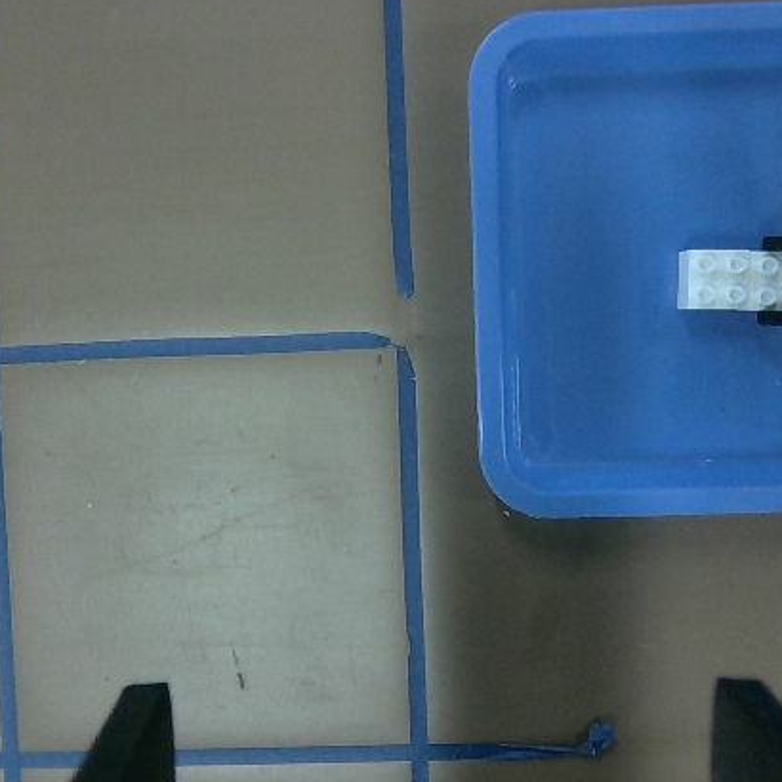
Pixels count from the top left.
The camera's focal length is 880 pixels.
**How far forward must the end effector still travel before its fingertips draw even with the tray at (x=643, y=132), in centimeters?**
Roughly 34.6cm ahead of the tips.

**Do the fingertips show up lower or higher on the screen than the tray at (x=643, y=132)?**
The fingertips are lower in the picture.

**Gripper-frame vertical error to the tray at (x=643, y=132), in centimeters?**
Move the gripper 15.5cm up.

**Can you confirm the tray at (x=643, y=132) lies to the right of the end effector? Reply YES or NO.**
YES.

